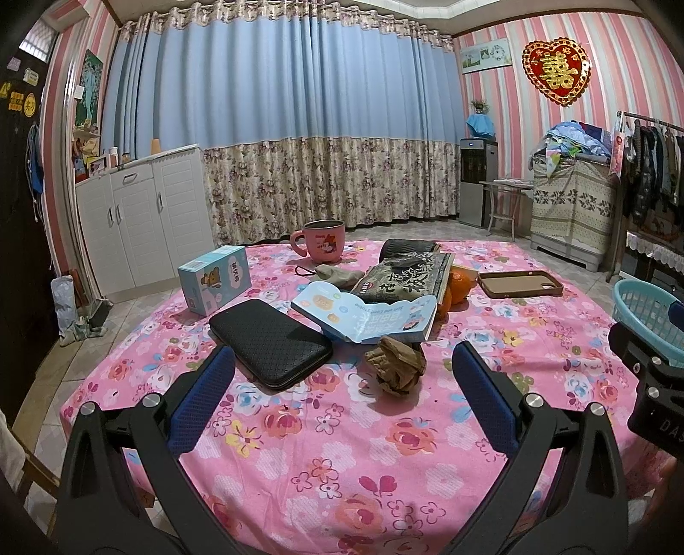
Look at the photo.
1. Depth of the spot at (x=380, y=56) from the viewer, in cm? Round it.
211 centimetres
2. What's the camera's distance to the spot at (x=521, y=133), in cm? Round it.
208 centimetres
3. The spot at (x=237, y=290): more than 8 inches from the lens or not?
yes
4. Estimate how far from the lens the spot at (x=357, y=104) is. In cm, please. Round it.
225 centimetres
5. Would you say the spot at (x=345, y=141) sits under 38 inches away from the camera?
no
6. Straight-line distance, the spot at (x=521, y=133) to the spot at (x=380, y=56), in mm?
1735 millimetres
